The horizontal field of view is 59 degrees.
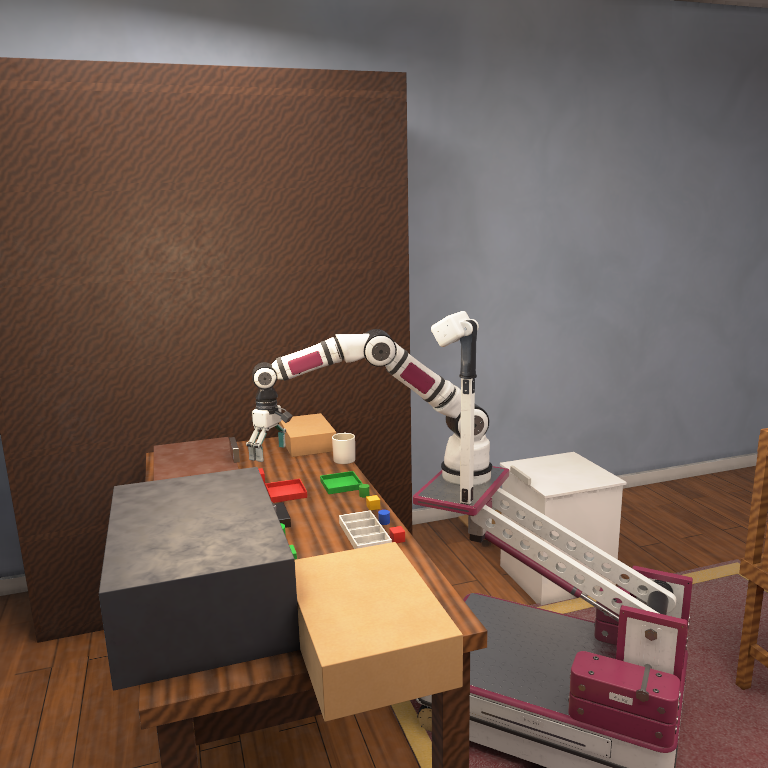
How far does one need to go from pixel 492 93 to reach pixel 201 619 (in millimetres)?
2881

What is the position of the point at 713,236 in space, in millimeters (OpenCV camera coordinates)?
(1917, -858, 3960)

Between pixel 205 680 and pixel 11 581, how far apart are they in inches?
88.57

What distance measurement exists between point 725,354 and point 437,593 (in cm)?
328.0

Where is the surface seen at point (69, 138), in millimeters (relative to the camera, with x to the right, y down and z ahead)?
(-1113, -869, 2409)

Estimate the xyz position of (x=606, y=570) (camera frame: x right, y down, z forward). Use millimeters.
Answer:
(716, 600, 2192)

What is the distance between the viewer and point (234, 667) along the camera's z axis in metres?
1.42

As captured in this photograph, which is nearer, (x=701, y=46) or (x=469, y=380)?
(x=469, y=380)

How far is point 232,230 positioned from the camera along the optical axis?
2655 mm

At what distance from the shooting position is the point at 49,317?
8.285 ft

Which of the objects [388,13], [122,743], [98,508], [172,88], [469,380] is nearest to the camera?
[469,380]

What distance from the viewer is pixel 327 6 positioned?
3.02 meters

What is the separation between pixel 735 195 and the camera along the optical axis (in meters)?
3.94

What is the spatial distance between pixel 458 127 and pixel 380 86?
0.74 meters

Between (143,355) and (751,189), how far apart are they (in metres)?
3.50

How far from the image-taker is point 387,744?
2232 mm

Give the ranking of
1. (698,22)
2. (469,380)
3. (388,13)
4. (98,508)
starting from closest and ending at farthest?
(469,380)
(98,508)
(388,13)
(698,22)

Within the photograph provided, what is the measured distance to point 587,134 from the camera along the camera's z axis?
11.668 ft

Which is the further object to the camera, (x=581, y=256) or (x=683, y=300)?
(x=683, y=300)

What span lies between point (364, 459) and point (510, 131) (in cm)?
179.9

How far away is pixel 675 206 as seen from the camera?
3.83 m

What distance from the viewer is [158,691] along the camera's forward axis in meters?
1.35

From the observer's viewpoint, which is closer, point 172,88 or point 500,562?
point 172,88
